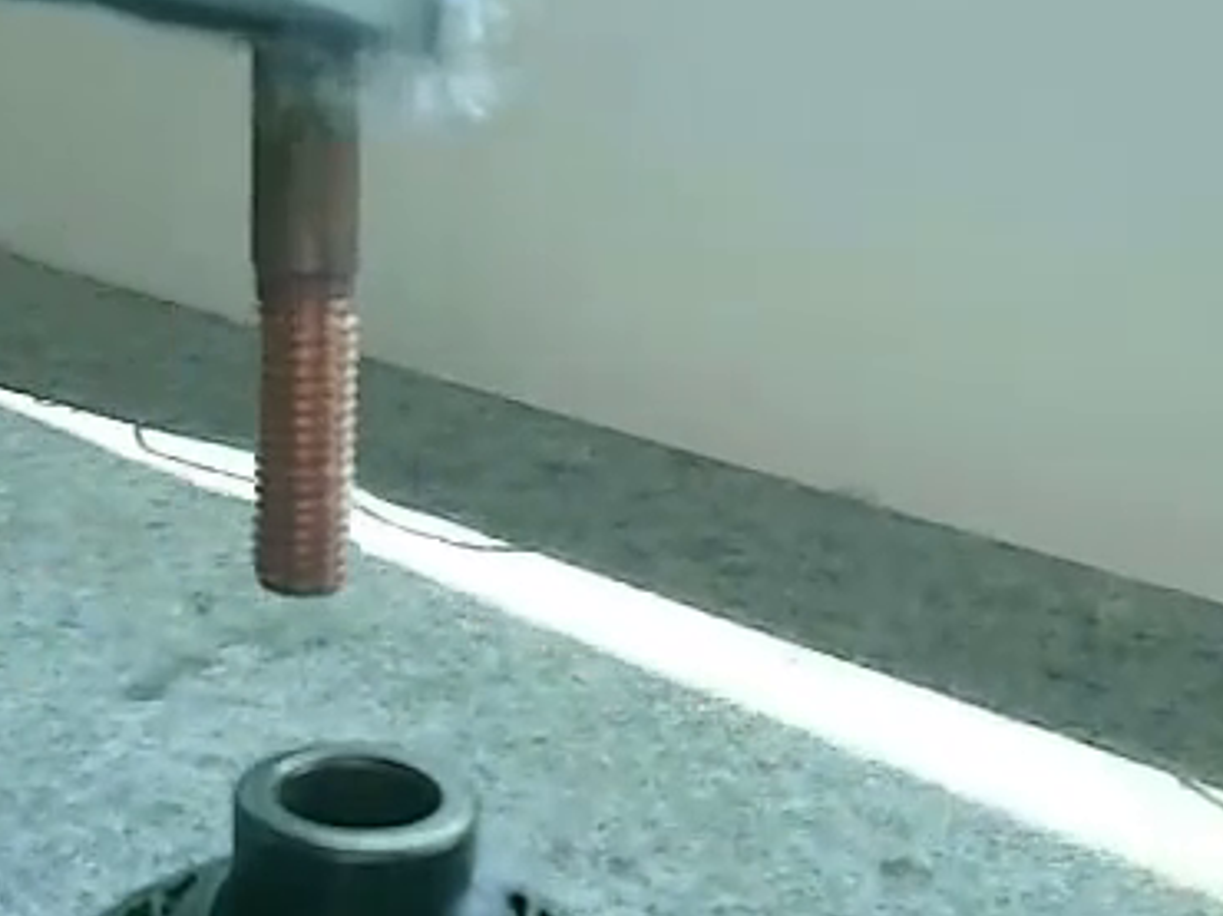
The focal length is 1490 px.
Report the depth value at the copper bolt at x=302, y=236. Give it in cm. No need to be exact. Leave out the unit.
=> 13
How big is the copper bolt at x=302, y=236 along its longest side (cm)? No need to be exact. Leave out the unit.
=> 5
